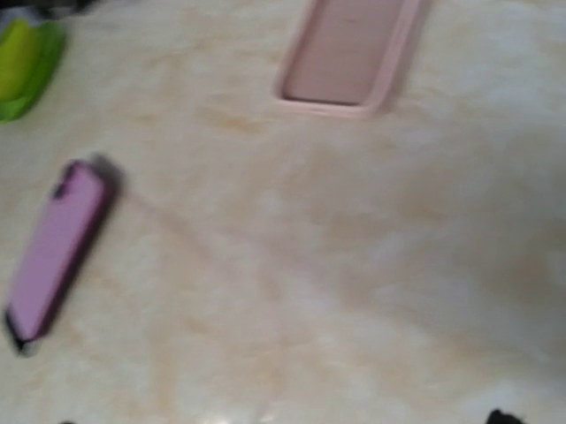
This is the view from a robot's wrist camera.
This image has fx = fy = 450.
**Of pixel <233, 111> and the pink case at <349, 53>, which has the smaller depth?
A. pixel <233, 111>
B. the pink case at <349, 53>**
B. the pink case at <349, 53>

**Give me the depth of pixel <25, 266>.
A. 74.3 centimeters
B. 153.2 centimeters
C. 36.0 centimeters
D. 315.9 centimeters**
C. 36.0 centimeters

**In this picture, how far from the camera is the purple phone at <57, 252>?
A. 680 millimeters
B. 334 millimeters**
B. 334 millimeters

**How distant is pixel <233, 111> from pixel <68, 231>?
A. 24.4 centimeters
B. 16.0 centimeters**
B. 16.0 centimeters

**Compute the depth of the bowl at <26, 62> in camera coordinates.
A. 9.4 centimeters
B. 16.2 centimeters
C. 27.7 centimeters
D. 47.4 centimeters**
D. 47.4 centimeters

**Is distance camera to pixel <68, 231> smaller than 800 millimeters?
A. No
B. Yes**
B. Yes

